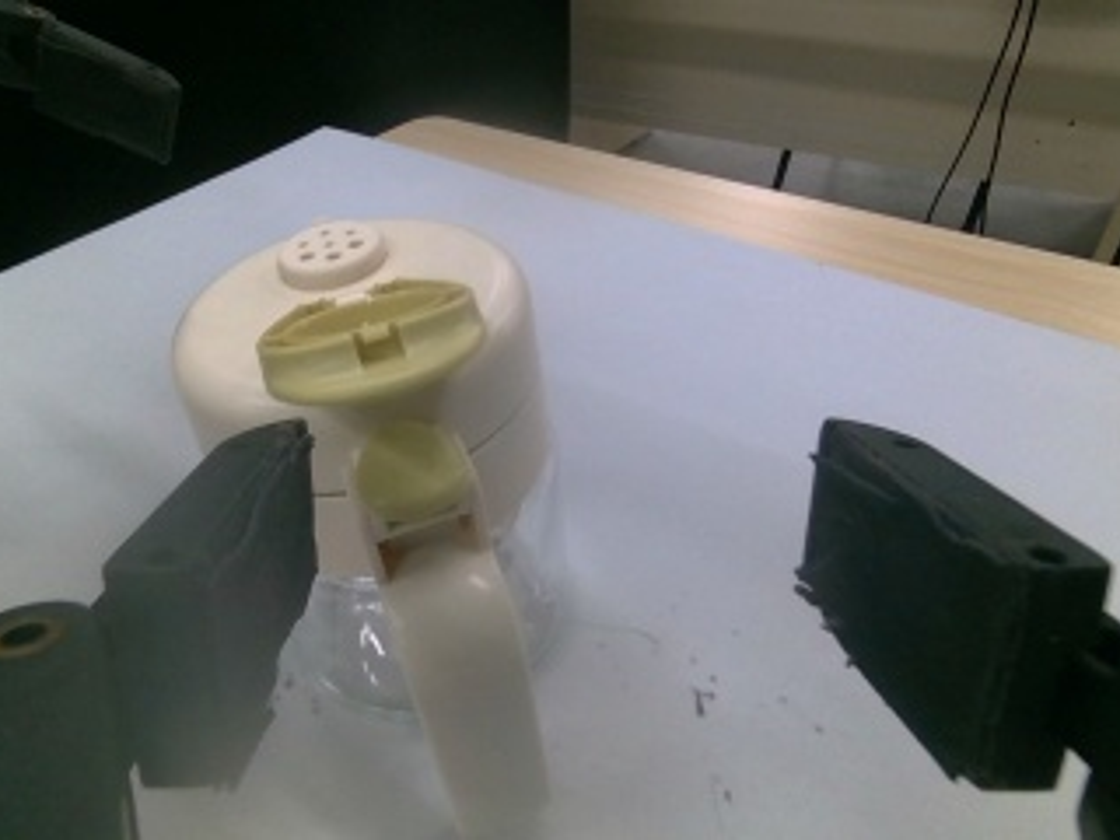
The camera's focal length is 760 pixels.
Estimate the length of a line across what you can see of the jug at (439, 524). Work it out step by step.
True size ≈ 11.7 cm
Edges: (301, 232), (538, 732)
Size in the image = sqrt((538 - 301)^2 + (732 - 232)^2) = 553 px
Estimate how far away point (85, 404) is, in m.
0.345
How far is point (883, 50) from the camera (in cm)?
125.3
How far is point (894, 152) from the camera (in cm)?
133.6
